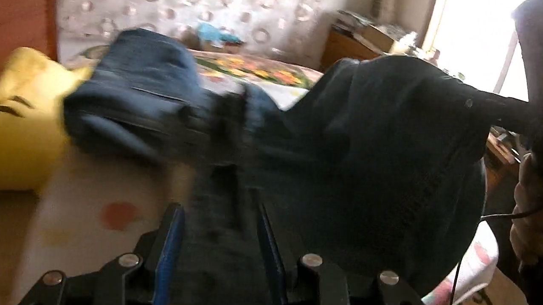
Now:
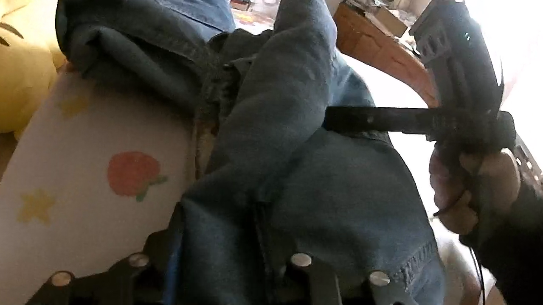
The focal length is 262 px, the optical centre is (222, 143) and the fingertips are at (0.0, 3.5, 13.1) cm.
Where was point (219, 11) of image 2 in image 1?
[183, 83]
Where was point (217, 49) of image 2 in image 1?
[182, 119]
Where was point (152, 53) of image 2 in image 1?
[131, 129]
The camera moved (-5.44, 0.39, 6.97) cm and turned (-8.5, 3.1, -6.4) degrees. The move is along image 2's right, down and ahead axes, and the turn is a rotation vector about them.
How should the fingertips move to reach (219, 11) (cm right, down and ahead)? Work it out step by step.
Same point in image 1: (183, 83)
Lens distortion: significant, but it mostly cancels in the depth
With the camera's turn undone = (183, 83) rotated by (8.5, -3.1, 6.4) degrees = (176, 35)
Shift in x = 176 - 219 = -43 px
Pixels from centre = 176 - 222 = -46 px
Depth = (focal length * move right - pixels from centre * move ahead) / shift = (262 * (-5.44) - (-46) * 6.97) / (-43) = (-1425.28 - (-320.62)) / (-43) = -1104.66 / (-43) = 25.7 cm
Right of the camera ~ -0.3 cm
Down from the camera ~ -14.2 cm
Offset = (right, down, depth) - fingertips = (-0.3, -14.2, 25.7) - (0.0, 3.5, 13.1) = (-0.3, -17.7, 12.6) cm
Between the fingers? no
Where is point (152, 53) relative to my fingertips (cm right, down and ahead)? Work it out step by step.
Same point in image 1: (131, 129)
Lens distortion: too large to triangulate
Estimated depth ~ 16.4 cm
Right of the camera ~ -4.7 cm
Down from the camera ~ -6.1 cm
Offset = (right, down, depth) - fingertips = (-4.7, -6.1, 16.4) - (0.0, 3.5, 13.1) = (-4.7, -9.6, 3.3) cm
Between the fingers? no
